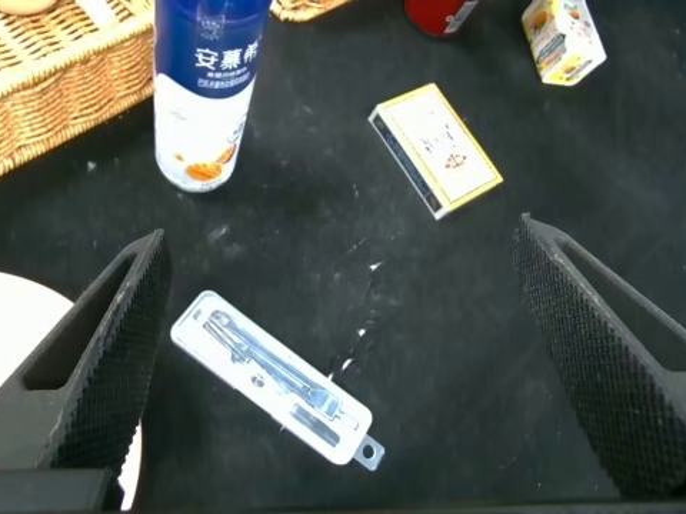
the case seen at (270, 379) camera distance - 26 cm
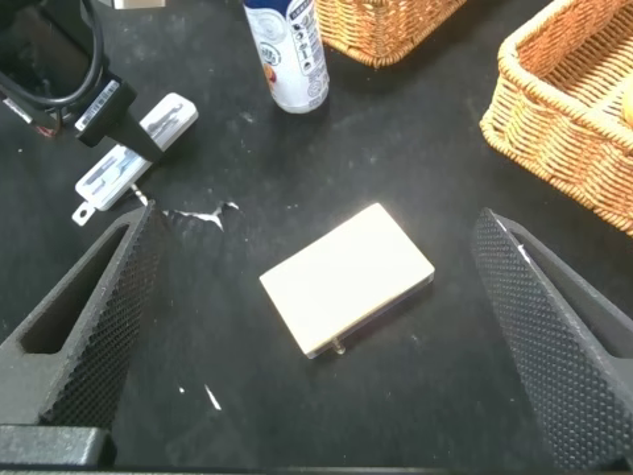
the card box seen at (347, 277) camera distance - 28 cm
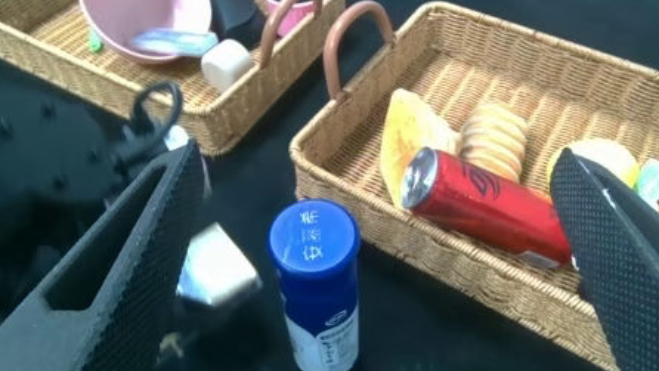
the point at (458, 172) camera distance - 36 cm
